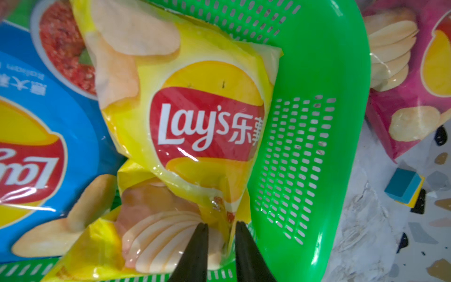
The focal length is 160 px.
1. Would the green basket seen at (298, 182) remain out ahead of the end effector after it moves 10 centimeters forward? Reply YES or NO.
NO.
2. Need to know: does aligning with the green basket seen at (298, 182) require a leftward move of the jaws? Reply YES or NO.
NO.
